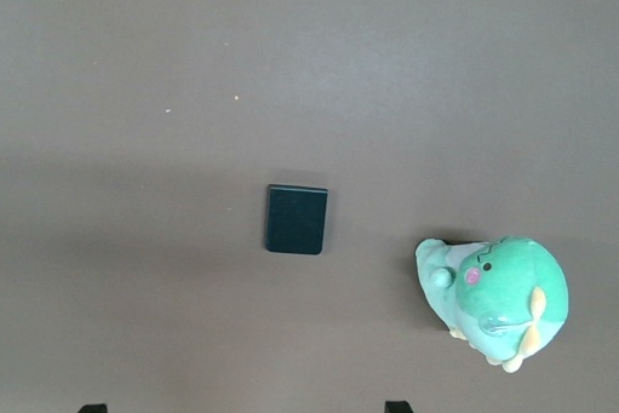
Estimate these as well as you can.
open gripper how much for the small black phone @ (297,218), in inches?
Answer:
~2.9 in.
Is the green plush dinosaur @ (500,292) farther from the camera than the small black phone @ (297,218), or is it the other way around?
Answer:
The small black phone.
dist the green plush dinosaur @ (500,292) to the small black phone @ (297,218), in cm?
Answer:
~24.6 cm.
